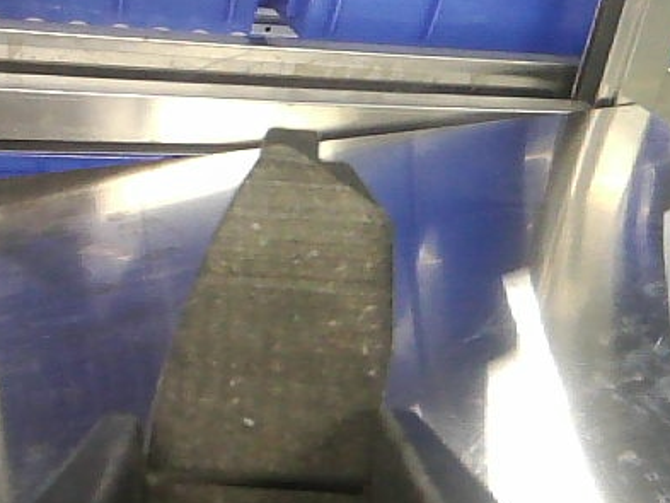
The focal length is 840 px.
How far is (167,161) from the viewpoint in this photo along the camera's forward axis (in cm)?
64.7

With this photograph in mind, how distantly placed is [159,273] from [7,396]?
0.13 meters

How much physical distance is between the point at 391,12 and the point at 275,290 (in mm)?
700

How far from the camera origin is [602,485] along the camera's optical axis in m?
0.43

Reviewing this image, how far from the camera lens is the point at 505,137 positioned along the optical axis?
733mm

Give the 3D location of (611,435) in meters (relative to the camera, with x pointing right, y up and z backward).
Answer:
(0.144, -0.097, -0.459)

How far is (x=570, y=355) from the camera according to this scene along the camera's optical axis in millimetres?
508

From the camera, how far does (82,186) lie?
2.002ft

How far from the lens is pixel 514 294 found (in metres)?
0.55

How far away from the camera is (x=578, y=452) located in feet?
1.46

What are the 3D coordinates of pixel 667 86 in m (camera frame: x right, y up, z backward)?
(0.335, 0.168, -0.893)

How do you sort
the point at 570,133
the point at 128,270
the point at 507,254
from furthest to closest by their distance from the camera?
1. the point at 570,133
2. the point at 507,254
3. the point at 128,270

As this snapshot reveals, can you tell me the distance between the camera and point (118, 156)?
655 millimetres

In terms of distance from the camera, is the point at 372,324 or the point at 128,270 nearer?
the point at 372,324

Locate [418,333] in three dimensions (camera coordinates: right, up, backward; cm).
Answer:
(5.0, -4.9, -51.0)

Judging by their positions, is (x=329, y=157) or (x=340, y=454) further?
(x=329, y=157)

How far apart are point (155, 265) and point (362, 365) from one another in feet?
1.46

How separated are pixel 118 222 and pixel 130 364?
0.14 meters

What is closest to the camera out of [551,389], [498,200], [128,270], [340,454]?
[340,454]

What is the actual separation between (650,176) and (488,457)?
0.35 meters

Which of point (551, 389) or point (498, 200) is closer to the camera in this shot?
point (551, 389)

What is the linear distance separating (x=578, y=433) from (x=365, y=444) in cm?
38.0

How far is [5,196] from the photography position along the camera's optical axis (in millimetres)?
591
